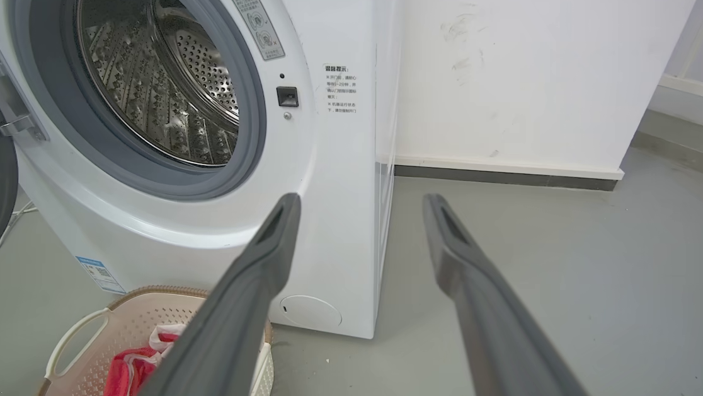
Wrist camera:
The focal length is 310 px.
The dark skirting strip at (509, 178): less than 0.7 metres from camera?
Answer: No
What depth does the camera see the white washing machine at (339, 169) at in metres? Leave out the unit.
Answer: 0.359
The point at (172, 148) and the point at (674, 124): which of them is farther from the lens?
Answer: point at (674, 124)
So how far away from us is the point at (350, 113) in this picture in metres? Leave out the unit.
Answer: 0.313
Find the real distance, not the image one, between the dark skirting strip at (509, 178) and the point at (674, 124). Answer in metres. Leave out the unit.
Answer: 0.798
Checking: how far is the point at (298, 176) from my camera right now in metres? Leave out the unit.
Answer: 0.398
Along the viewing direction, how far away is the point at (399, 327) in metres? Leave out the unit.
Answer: 0.631
